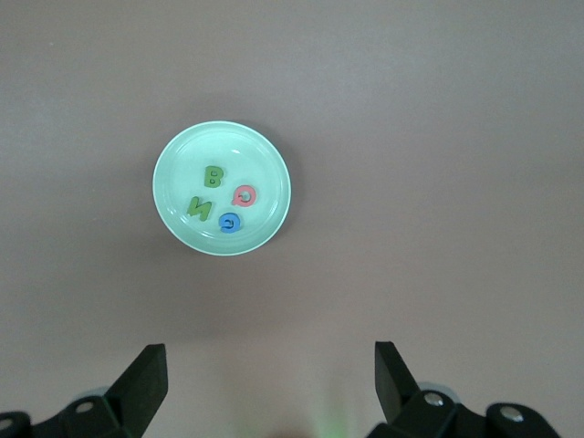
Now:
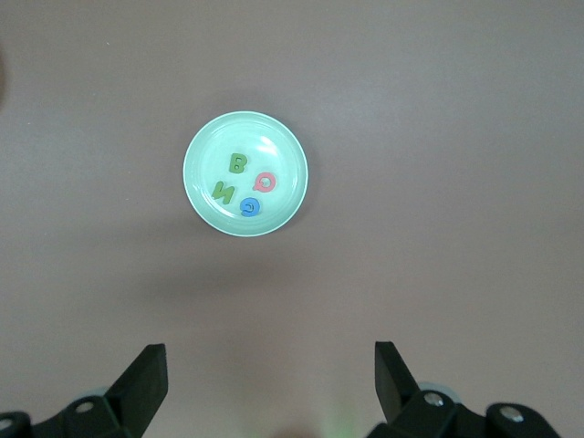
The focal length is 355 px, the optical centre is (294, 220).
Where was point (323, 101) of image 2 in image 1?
[305, 104]
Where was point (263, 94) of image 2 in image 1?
[236, 98]
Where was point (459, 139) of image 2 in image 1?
[454, 140]
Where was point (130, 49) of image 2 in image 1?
[78, 51]
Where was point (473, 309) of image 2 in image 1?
[465, 312]
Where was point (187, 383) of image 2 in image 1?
[178, 397]
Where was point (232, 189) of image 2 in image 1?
[209, 204]
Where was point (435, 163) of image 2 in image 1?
[429, 167]
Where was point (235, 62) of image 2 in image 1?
[202, 62]
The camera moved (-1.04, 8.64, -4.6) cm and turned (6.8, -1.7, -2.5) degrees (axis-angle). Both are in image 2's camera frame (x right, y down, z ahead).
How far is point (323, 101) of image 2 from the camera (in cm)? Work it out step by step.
Match in image 1: (305, 104)
Lens distortion: small
Without the rotation = (305, 104) rotated by (-6.8, 1.7, 2.5) degrees = (319, 150)
Shift in y = 150 - 101 = 49 px
Pixels from centre = 150 - 220 = -70 px
Depth = (focal length · move down - pixels from centre · move ahead) / shift = (355 · 8.64 - (-70) · (-4.6)) / 49 = (3067.2 - 322) / 49 = 2745.2 / 49 = 56.0 cm
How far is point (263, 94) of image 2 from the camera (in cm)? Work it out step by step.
Match in image 1: (236, 98)
Lens distortion: small
Without the rotation = (236, 98) rotated by (-6.8, 1.7, 2.5) degrees = (253, 142)
Shift in y = 142 - 94 = 48 px
Pixels from centre = 142 - 220 = -78 px
Depth = (focal length · move down - pixels from centre · move ahead) / shift = (355 · 8.64 - (-78) · (-4.6)) / 48 = (3067.2 - 358.8) / 48 = 2708.4 / 48 = 56.4 cm
